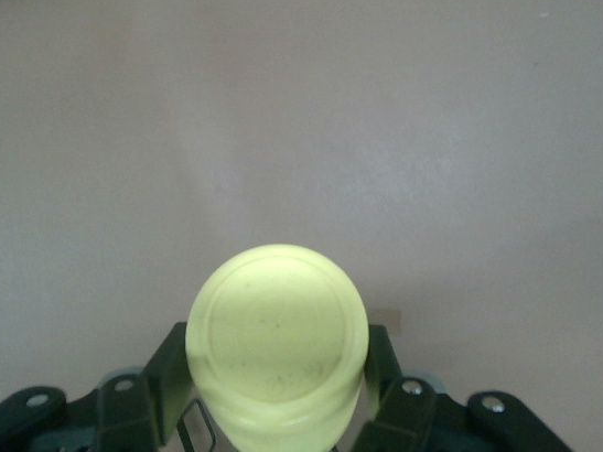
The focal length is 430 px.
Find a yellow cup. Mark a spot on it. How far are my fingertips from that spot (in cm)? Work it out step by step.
Where the fingertips would meet: at (283, 344), depth ≈ 16.4 cm
Yellow cup: at (278, 325), depth ≈ 12.2 cm
Forward = object depth - fingertip depth = 12.2 - 16.4 = -4.2 cm
Right of the fingertips ≈ 0.1 cm
Down from the fingertips ≈ -2.1 cm
Total distance = sqrt(forward^2 + right^2 + down^2) = sqrt((-4.2)^2 + 0.1^2 + (-2.1)^2) = 4.7 cm
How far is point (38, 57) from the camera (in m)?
0.455
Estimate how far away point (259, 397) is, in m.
0.117
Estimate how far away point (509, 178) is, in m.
0.391
